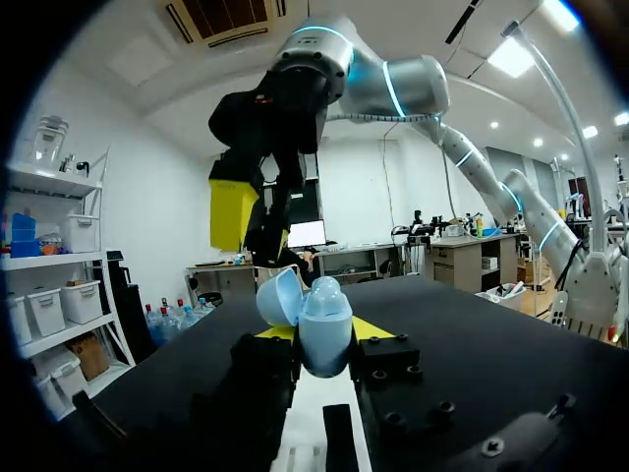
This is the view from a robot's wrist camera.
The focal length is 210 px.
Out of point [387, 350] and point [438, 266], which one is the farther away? point [438, 266]
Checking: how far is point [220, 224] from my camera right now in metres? 0.10m
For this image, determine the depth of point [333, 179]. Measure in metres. 2.86m
